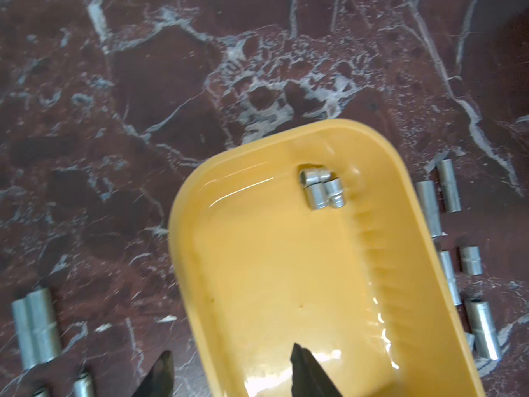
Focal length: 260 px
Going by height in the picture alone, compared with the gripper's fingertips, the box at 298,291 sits higher.
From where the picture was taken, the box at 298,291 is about 22.5 cm away.
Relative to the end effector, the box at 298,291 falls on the right.
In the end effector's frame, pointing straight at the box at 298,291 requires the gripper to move down.
